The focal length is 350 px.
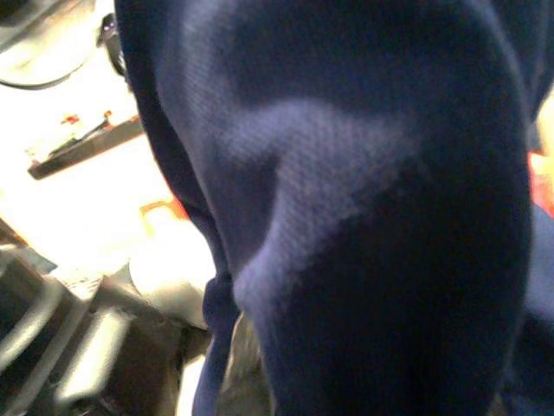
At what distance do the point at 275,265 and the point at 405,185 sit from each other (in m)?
0.029

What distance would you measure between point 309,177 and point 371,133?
14 mm

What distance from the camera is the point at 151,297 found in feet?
0.779

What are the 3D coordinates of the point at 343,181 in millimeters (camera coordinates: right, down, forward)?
(12, -4, 64)

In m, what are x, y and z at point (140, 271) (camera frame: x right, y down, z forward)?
(-0.095, 0.047, 0.245)

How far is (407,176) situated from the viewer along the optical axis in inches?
2.55

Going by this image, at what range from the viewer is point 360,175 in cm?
6.4

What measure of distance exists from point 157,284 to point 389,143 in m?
0.213

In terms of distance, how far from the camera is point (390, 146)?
0.064 metres

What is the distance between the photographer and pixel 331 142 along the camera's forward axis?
0.064m

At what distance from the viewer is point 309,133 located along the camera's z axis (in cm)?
6.4

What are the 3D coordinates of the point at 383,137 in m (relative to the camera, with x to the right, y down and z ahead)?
(0.020, -0.013, 0.064)

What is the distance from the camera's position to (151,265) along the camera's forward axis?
246 mm

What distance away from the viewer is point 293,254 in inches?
2.58

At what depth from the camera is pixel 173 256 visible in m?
0.249
